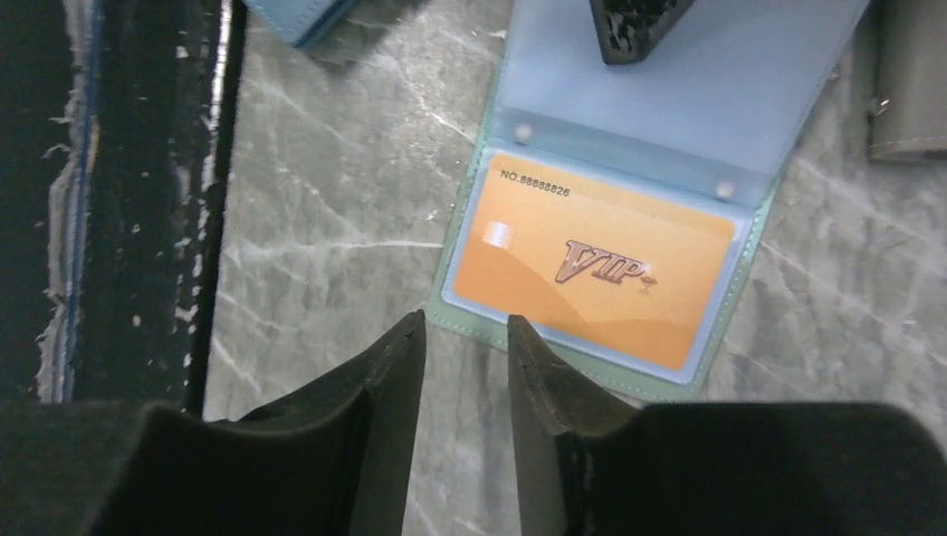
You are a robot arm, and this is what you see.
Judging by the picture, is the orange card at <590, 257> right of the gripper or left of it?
Right.
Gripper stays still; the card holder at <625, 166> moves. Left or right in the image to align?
Left.
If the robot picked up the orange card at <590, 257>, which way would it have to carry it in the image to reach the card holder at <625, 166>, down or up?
Up.
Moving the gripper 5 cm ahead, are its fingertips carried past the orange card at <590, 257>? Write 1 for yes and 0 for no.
1
